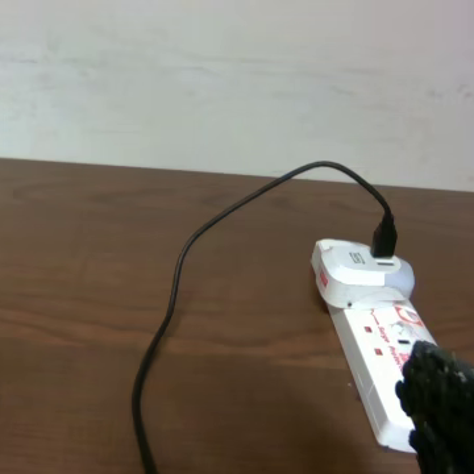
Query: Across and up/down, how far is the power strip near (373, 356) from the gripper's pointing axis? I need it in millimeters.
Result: 133 right and 125 down
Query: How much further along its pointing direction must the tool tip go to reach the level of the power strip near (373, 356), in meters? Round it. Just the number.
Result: 0.16
